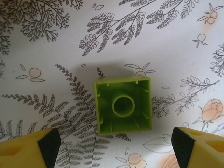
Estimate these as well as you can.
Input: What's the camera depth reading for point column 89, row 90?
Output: The estimated depth of point column 89, row 90 from the camera is 9.8 centimeters.
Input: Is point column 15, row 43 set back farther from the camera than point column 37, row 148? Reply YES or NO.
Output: YES
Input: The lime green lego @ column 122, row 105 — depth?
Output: Measured from the camera, the lime green lego @ column 122, row 105 is 9.6 centimeters away.
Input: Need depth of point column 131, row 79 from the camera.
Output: The photo places point column 131, row 79 at a depth of 7.9 centimeters.
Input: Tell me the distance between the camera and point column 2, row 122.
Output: The depth of point column 2, row 122 is 9.7 centimeters.
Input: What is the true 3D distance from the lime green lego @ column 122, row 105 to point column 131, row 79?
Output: In the real scene, the lime green lego @ column 122, row 105 and point column 131, row 79 are separated by 2.5 centimeters, point to point.
